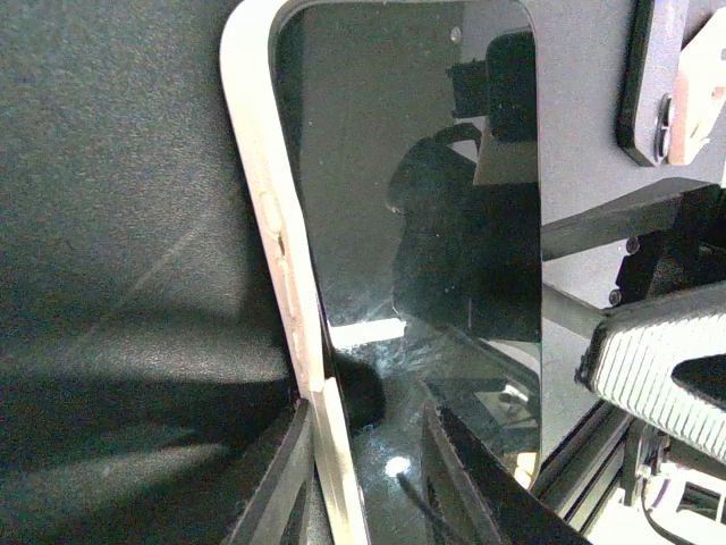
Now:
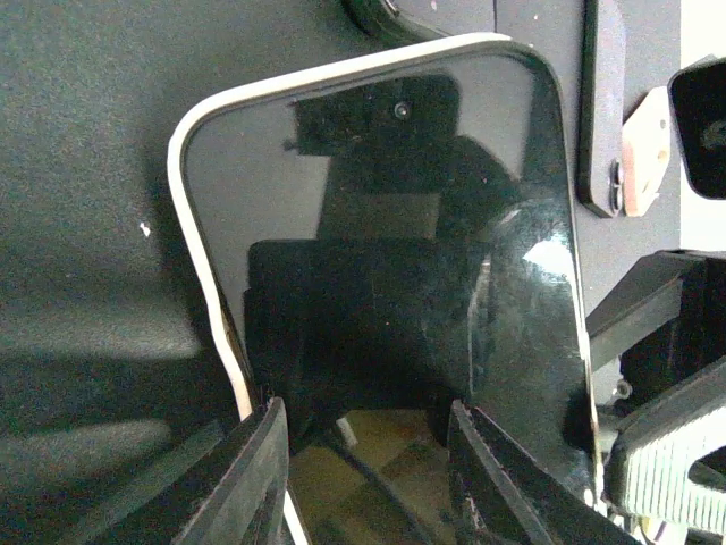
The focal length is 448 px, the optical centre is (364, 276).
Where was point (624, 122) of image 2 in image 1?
[683, 47]
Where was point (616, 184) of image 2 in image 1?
[664, 125]
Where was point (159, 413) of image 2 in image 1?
moved
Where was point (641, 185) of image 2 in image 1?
[690, 128]
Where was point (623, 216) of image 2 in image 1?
[666, 165]
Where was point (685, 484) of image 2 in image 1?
moved
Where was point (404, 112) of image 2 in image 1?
moved
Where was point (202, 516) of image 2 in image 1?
on the gripper
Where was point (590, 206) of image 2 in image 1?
[631, 151]
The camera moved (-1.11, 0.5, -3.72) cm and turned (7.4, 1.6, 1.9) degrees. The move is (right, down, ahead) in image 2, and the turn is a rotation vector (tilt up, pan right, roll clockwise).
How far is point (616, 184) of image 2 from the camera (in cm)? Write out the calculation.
Match in image 1: (664, 125)
Lens distortion: small
Corrected for the turn = (664, 125) rotated by (-7.4, -1.6, -1.9) degrees = (632, 180)
Parallax in x = 632 - 616 = 16 px
Pixels from centre = 632 - 364 = 268 px
Depth = (focal length * move right - pixels from centre * move ahead) / parallax = (448 * (-1.11) - 268 * (-3.72)) / 16 = (-497.28 - (-996.96)) / 16 = 499.68 / 16 = 31.2 cm
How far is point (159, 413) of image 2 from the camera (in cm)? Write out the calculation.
Match in image 1: it moved, so can't triangulate
Estimated depth: about 8.8 cm
